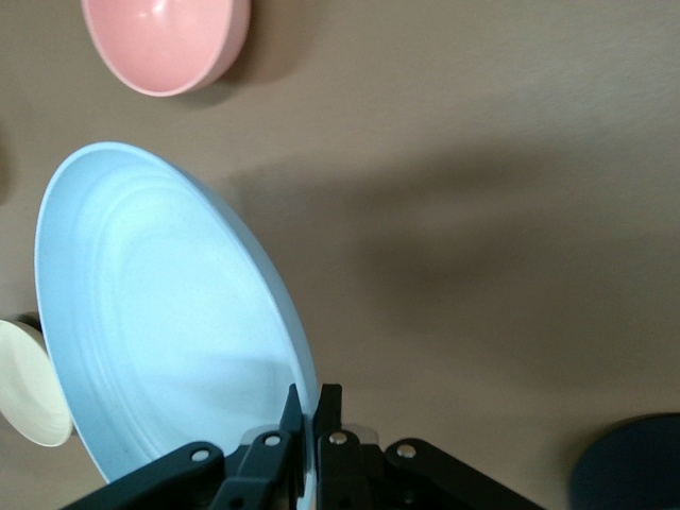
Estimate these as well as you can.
[request] please estimate depth for point (43, 104)
Answer in cm.
[reply] About 44.3 centimetres
[request] Which one is farther, camera-wise: point (121, 469) or point (22, 184)?
[reply] Point (22, 184)
[request] Depth estimate for point (222, 207), please. Answer in cm.
[reply] About 14.6 centimetres
[request] How much deeper does point (514, 231) sit in the image than point (281, 435) (cm)?
[reply] About 16.2 centimetres
[request] Distance of point (268, 387) from the lens (cm)?
[reply] About 18.6 centimetres
[request] Please give distance of point (22, 184) from point (43, 104). Answer in cm.
[reply] About 11.3 centimetres
